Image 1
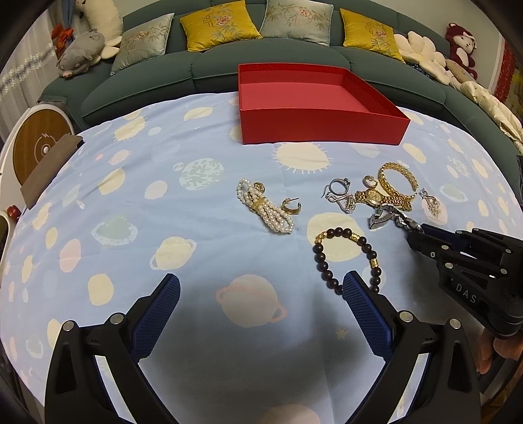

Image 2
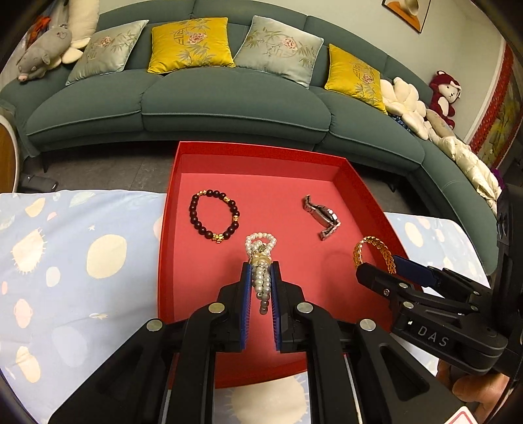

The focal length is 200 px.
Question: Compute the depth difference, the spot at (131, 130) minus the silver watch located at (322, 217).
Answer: ~34.2 cm.

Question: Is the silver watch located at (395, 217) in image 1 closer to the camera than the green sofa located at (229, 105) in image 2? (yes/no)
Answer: Yes.

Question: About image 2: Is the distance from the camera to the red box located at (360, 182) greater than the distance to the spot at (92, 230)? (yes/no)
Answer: Yes.

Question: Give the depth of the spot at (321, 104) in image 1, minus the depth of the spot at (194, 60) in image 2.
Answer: -36.6 cm.

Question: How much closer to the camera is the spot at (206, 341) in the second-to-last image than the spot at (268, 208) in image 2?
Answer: 12.0 cm.

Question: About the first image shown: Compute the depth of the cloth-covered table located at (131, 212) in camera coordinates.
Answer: ~18.9 cm.

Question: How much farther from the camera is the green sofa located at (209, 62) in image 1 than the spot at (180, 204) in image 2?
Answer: 43.6 cm.

